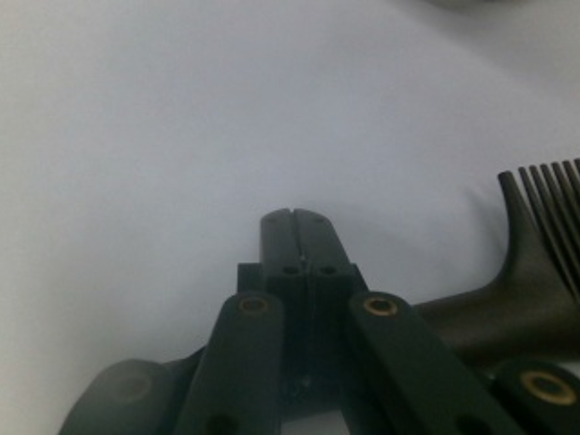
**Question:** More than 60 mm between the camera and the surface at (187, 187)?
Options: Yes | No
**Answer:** Yes

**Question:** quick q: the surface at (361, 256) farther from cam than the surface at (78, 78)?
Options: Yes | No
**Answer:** No

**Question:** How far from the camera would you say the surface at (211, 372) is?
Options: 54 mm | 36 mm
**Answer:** 54 mm

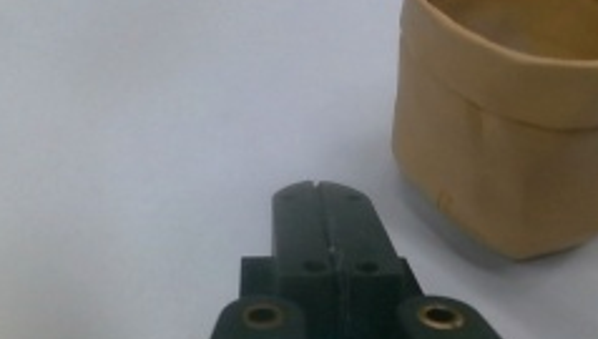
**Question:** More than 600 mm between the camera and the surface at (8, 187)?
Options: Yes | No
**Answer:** No

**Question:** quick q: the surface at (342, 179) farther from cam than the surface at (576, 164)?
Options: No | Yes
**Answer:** Yes

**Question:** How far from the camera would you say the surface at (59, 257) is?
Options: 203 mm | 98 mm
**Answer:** 203 mm

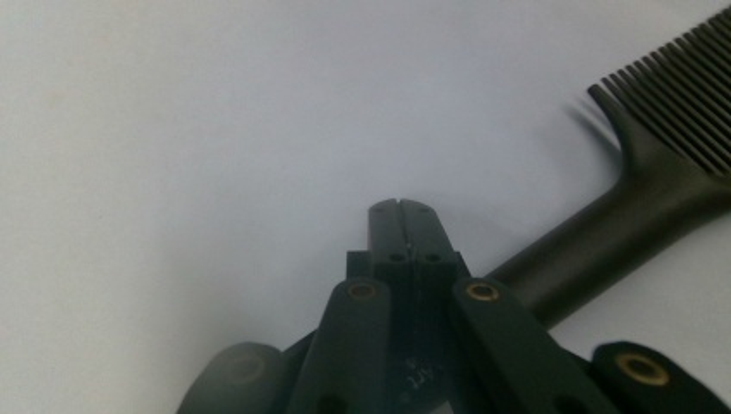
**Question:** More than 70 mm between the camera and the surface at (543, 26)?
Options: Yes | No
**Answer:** Yes

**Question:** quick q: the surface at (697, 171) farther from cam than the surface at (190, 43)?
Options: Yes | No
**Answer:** No

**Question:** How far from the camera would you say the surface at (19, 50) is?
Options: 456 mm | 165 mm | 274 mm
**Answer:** 165 mm

